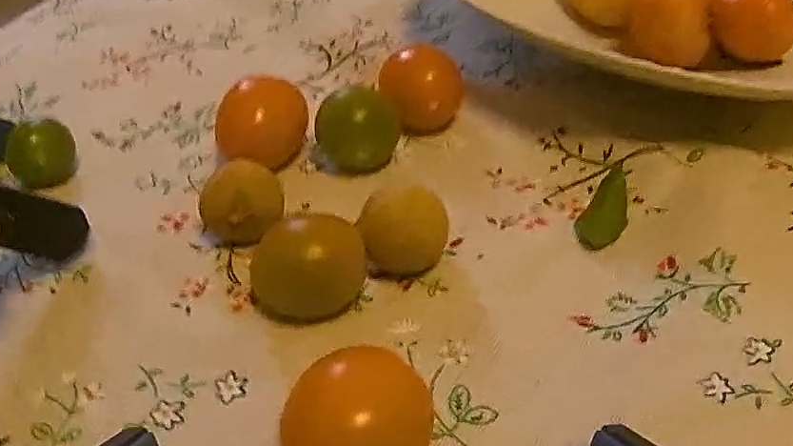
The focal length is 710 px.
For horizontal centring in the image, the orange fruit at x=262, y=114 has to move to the right.
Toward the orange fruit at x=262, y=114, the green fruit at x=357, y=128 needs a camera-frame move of 0.032 m left, 0.005 m up and 0.002 m forward.
